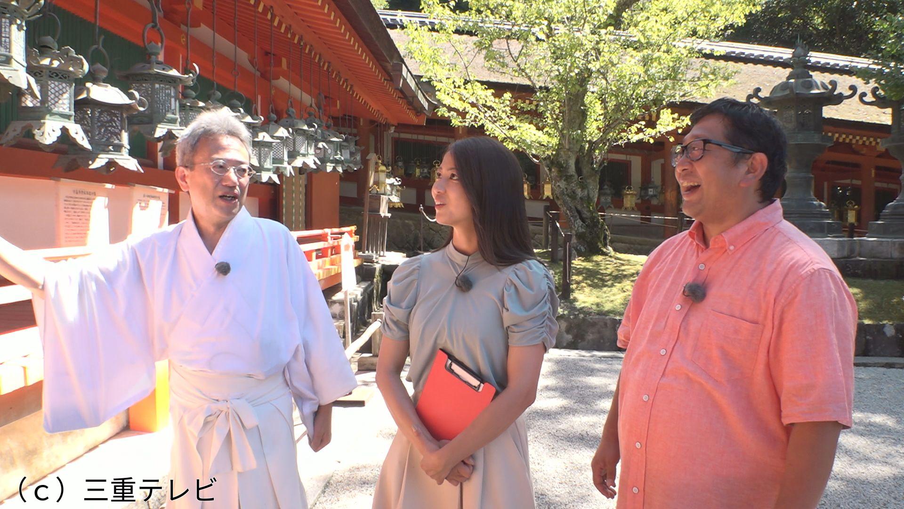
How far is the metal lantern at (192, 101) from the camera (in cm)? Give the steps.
Edge pixels: (185, 86), (185, 127)
Physical size ≈ 27.5 cm
Size in pixels = 127 − 86 = 41 px
Focal length ≈ 680 px
Distance = focal length × physical size ÷ size in pixels = 680 × 27.5 ÷ 41 = 456.1 cm
